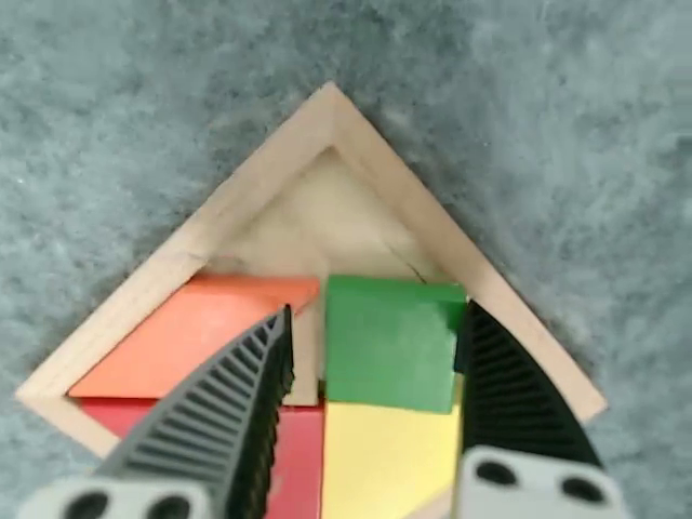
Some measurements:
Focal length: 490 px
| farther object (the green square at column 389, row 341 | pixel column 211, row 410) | green square at column 389, row 341 |
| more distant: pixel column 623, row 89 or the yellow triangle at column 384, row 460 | yellow triangle at column 384, row 460 |
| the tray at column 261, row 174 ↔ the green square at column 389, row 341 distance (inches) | 2 |
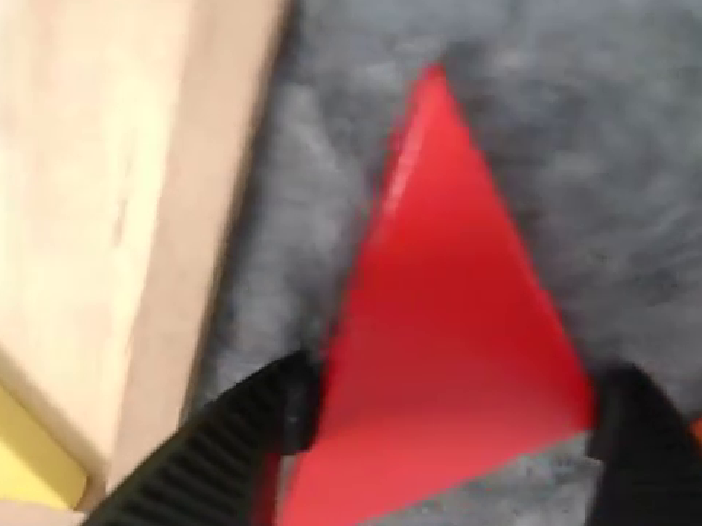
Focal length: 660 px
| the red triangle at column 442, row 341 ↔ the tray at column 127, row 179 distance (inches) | 2 |
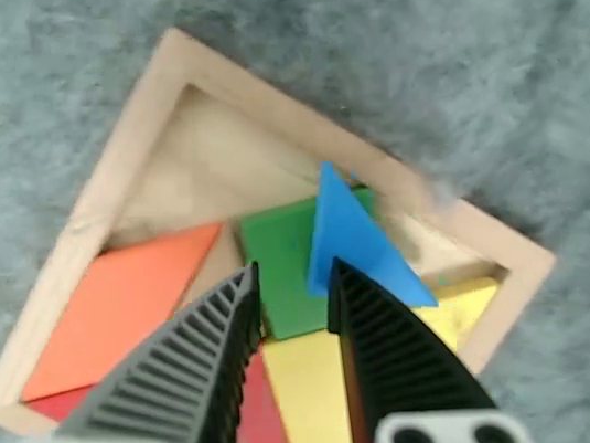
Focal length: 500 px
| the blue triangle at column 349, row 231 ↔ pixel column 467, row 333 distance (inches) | 2 |
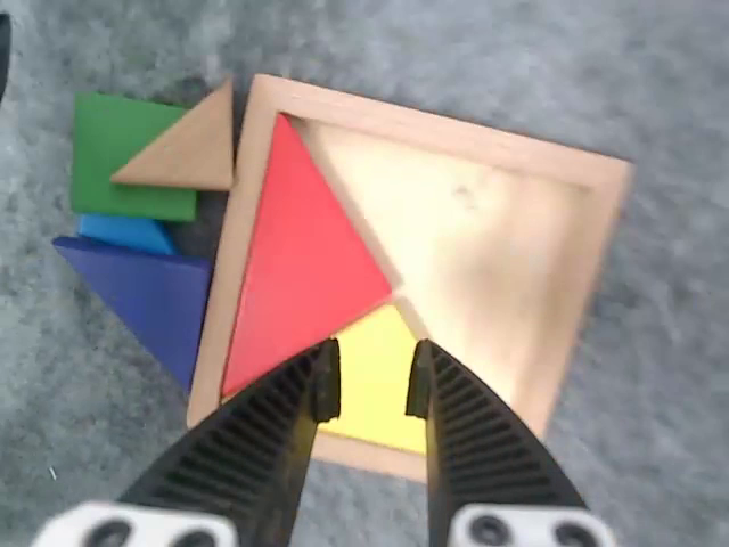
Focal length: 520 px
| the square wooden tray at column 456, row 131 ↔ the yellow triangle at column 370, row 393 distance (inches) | 4 |
